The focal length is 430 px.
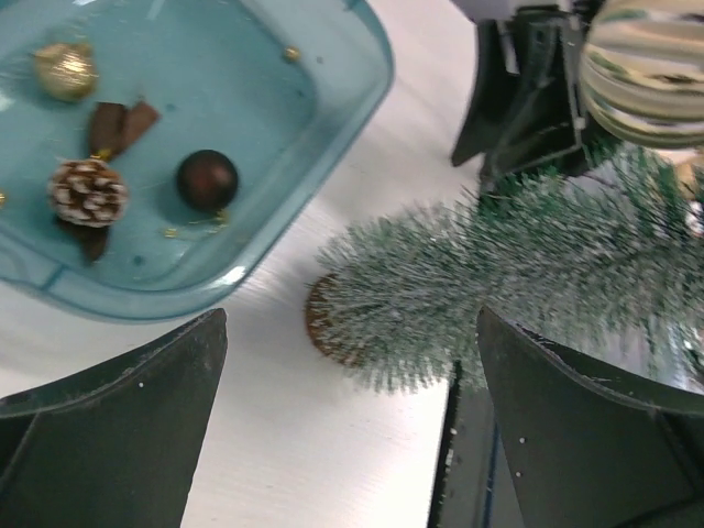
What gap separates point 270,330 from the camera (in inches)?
13.70

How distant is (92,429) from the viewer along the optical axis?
0.074 m

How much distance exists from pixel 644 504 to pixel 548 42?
0.315 metres

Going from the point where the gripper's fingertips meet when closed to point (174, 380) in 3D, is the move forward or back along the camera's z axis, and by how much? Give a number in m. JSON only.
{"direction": "back", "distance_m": 0.043}

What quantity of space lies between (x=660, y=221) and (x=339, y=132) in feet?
0.744

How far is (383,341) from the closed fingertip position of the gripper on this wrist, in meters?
0.156

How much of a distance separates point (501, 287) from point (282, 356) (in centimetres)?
18.6

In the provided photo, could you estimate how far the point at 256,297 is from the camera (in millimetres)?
349

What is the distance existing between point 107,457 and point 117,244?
10.29 inches

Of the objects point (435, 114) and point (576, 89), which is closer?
point (576, 89)

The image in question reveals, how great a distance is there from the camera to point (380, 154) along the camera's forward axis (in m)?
0.475

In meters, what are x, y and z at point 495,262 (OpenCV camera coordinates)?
(0.079, -0.003, 0.242)

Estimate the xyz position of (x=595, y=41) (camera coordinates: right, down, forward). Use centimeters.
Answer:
(11.0, -10.4, 19.5)

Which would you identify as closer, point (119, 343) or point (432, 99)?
point (119, 343)

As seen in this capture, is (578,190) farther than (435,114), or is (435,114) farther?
(435,114)

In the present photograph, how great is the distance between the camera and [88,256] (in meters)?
0.286

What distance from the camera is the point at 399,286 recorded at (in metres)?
0.277

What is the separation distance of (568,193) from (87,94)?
0.329 m

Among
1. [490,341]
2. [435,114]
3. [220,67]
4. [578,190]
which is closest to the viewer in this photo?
[490,341]

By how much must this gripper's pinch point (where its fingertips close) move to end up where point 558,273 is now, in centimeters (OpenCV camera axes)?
(11.0, -1.5, 7.9)

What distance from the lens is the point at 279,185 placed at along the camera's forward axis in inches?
15.33

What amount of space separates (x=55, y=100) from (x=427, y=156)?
0.369m

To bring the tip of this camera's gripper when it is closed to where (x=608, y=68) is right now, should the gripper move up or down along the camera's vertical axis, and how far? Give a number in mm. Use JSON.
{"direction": "up", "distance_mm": 107}

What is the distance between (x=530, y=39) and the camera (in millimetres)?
306

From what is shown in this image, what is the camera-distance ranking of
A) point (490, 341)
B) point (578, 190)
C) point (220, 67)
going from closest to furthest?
point (490, 341)
point (578, 190)
point (220, 67)

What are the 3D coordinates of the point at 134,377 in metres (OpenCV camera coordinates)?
(-0.046, 0.023, 0.089)

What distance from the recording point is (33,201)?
28.1 centimetres
